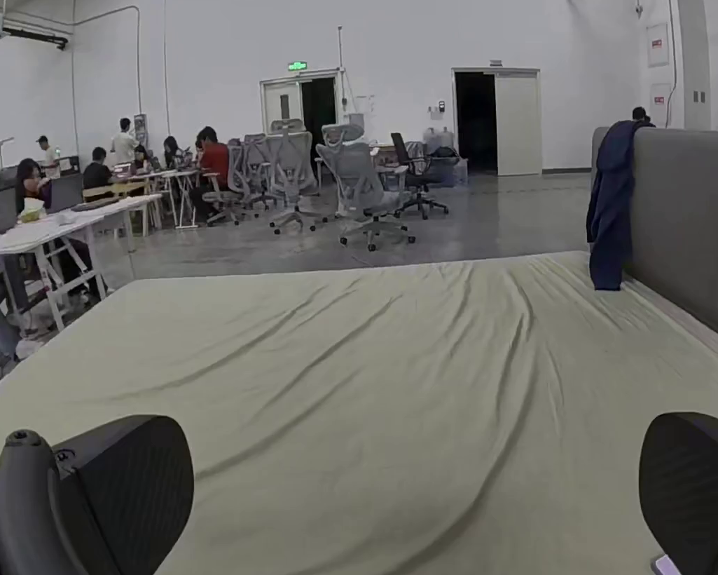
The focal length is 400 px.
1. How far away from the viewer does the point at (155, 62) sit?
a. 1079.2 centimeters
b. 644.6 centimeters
b. 644.6 centimeters
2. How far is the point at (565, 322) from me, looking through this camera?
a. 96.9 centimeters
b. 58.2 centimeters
a. 96.9 centimeters
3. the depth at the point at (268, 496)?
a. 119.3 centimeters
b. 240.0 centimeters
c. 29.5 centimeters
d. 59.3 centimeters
d. 59.3 centimeters
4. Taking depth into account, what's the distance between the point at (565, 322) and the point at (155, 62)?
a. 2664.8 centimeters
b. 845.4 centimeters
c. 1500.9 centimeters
b. 845.4 centimeters
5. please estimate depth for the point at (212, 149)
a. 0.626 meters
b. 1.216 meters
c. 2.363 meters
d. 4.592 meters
d. 4.592 meters
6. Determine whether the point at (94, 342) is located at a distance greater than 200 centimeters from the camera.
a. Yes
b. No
b. No
